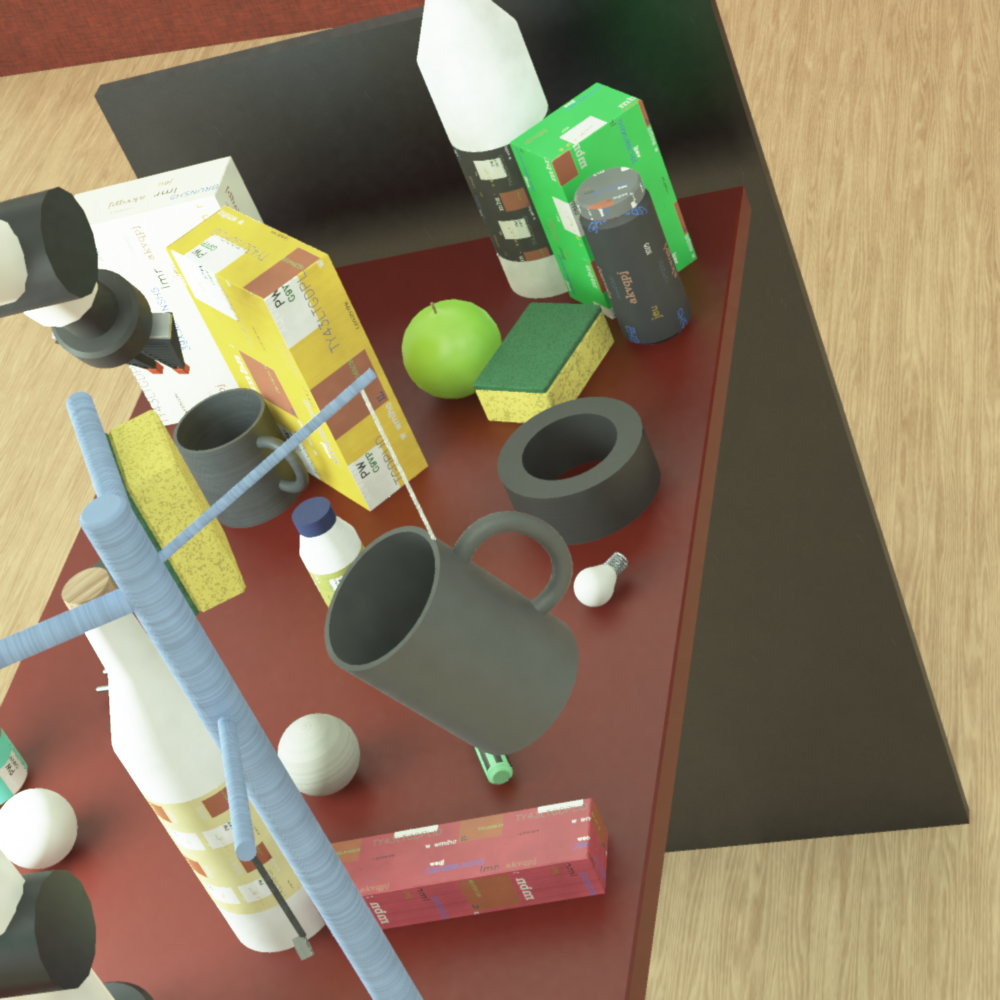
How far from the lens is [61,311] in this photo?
1414 mm

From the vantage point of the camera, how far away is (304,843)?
1.068m

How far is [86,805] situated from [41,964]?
33.5 cm

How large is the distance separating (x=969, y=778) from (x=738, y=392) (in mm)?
686

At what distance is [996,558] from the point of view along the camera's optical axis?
2.818m

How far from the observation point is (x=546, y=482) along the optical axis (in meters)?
1.609

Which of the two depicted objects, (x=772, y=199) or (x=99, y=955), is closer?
(x=99, y=955)

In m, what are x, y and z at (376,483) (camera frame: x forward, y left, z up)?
(1.732, 0.099, 0.013)

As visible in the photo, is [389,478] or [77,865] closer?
[77,865]

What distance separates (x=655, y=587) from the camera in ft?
5.096

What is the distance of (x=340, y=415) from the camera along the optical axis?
1.688m

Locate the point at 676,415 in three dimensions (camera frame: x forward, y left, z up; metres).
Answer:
(1.697, -0.139, 0.066)

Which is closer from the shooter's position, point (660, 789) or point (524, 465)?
point (660, 789)

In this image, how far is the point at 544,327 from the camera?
178.0 centimetres

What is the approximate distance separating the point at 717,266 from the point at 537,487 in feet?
1.093

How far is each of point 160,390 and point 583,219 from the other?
43.5 cm

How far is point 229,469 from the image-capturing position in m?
1.742
